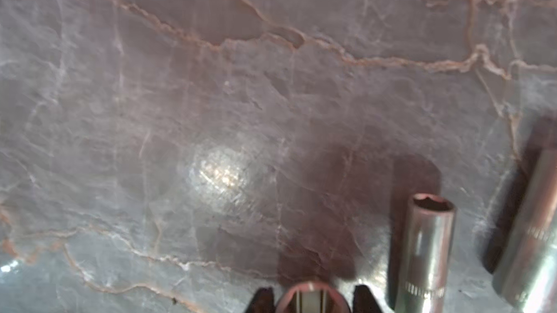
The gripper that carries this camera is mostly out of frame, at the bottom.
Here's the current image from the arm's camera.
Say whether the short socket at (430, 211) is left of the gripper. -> No
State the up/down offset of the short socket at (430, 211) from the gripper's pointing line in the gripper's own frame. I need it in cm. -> 3.2 centimeters up
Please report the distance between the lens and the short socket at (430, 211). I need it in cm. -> 8.5 centimeters
